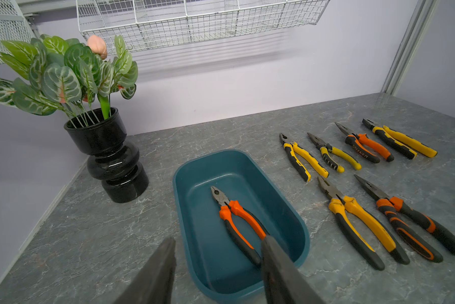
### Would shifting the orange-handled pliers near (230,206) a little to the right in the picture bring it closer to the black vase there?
No.

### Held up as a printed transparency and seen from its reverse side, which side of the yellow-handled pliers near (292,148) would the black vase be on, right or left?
Right.

